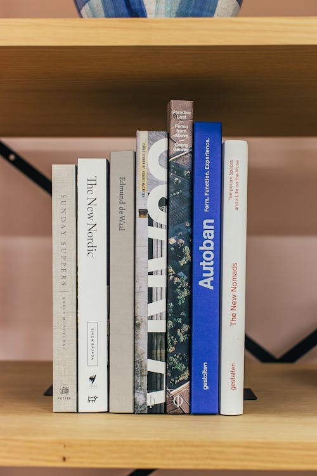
A string stretched from the beige book spine seen at (x=122, y=282) to the blue book spine seen at (x=205, y=267) would measure 8 centimeters.
The depth of the blue book spine seen at (x=205, y=267) is 70 centimeters.
The gray book spine seen at (x=149, y=271) sits 71 centimeters from the camera.
As far as I can tell, the beige book spine seen at (x=122, y=282) is 71 centimeters from the camera.
In camera coordinates, the book with aerial photo spine seen at (x=179, y=255) has a depth of 70 centimeters.
